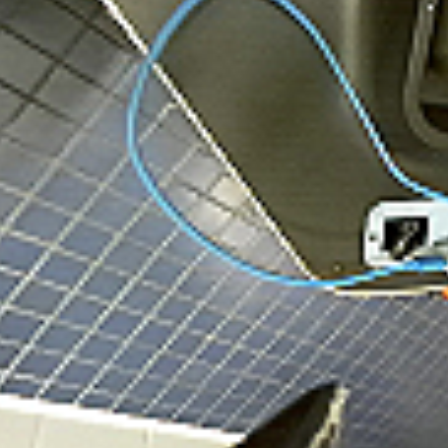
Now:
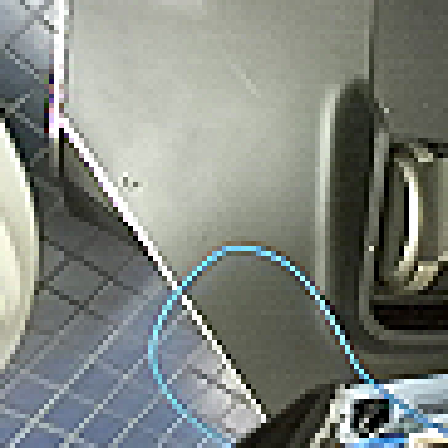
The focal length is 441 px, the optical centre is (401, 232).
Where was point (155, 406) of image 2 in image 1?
[141, 217]
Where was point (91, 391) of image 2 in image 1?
[63, 200]
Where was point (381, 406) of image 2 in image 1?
[418, 225]
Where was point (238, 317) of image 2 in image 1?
[238, 100]
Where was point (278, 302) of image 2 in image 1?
[291, 83]
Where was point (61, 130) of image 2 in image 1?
out of view
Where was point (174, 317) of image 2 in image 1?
[152, 116]
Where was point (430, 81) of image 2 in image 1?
out of view
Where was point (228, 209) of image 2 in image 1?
out of view
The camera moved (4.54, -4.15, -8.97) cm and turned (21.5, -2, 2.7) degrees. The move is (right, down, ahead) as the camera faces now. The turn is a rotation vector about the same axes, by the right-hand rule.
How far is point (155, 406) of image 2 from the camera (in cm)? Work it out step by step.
Same point in image 1: (141, 217)
Lens distortion: small
With the camera's turn undone = (141, 217) rotated by (-21.5, 2, -2.7) degrees = (149, 400)
Shift in x = 149 − 155 = -6 px, too small to triangulate
Depth ≈ 64.0 cm
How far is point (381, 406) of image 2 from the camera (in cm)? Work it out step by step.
Same point in image 1: (418, 225)
Lens distortion: small
With the camera's turn undone = (418, 225) rotated by (-21.5, 2, -2.7) degrees = (439, 397)
Shift in x = 439 − 381 = 58 px
Pixels from centre = 439 − 401 = 38 px
Depth = (focal length × move right − pixels from centre × move ahead) ÷ shift = (441 × 4.54 − 38 × (-8.97)) ÷ 58 = (2002.14 − (-340.86)) ÷ 58 = 2343 ÷ 58 = 40.4 cm
